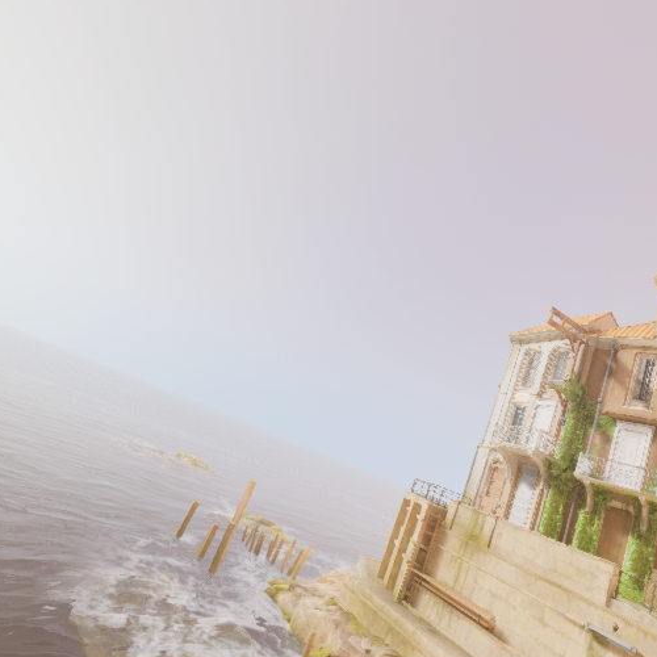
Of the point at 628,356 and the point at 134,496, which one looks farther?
the point at 134,496

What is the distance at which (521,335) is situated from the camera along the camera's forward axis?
95.8ft

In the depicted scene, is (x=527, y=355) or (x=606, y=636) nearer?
(x=606, y=636)

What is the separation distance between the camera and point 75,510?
27.4 metres

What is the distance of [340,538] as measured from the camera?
52.4 meters

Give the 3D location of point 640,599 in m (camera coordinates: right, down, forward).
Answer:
(13.36, 11.64, 16.56)

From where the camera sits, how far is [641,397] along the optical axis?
21129mm

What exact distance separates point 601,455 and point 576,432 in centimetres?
165

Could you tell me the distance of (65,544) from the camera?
2204 centimetres

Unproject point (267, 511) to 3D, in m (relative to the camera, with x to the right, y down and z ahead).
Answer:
(-7.36, 22.74, 50.86)

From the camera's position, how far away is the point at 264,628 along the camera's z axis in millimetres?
20373

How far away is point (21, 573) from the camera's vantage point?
17.9 m

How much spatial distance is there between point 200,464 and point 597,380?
51.7m

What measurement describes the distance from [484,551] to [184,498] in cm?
3200

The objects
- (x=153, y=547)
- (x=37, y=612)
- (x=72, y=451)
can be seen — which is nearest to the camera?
(x=37, y=612)

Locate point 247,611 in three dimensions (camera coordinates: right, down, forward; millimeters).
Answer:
(-4308, 15391, 22099)

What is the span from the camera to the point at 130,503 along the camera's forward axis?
109 feet

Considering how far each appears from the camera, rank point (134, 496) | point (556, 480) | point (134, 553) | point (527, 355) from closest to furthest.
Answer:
point (556, 480), point (134, 553), point (527, 355), point (134, 496)

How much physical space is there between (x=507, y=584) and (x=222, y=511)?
32.1 m

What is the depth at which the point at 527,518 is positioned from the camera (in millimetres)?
22429

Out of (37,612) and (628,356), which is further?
(628,356)

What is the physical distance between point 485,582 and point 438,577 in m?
2.71

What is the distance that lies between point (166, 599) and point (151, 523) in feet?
41.9
